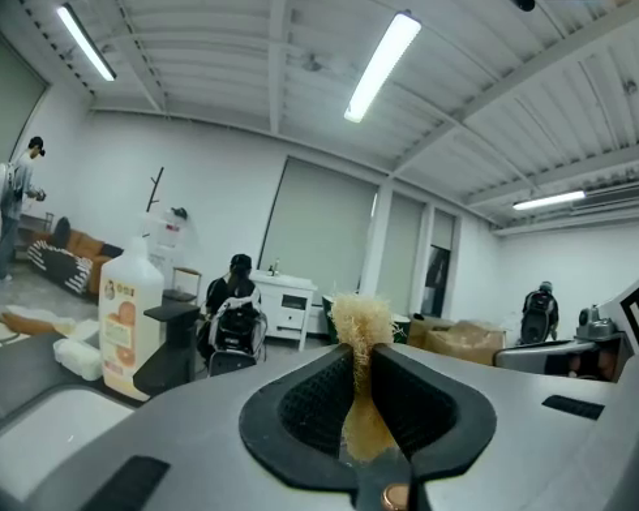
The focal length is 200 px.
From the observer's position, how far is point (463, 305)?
3.30 metres

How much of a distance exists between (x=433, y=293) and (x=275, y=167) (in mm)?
3677

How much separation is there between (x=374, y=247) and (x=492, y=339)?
6.882 feet

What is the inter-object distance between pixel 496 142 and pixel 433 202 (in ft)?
5.54

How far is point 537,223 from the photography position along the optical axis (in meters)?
2.51

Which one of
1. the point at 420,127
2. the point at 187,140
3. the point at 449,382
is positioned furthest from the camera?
the point at 187,140

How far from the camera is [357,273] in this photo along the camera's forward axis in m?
3.11

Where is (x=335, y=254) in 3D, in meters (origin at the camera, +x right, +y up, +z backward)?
(0.248, 0.009, -3.039)

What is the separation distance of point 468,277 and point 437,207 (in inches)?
63.76

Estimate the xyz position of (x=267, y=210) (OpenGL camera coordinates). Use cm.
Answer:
(-74.4, 63.5, -281.2)

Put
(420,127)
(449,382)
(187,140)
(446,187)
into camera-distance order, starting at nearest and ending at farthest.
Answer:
(449,382) → (420,127) → (187,140) → (446,187)

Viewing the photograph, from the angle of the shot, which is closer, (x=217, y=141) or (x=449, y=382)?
(x=449, y=382)

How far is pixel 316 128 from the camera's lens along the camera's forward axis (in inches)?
101.78

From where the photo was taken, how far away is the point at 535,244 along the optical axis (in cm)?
267.8

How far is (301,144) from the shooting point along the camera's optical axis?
2694 mm

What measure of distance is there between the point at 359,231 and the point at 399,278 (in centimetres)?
108.8

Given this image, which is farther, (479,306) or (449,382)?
(479,306)

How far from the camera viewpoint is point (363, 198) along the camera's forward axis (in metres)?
3.16

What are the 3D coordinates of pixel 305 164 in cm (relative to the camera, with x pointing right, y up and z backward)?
(-24.8, 142.4, -298.2)

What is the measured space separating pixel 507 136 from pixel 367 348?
2.94m

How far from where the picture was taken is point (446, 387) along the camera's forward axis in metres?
0.06

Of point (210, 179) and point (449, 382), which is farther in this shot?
point (210, 179)

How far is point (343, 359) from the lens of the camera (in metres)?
0.09
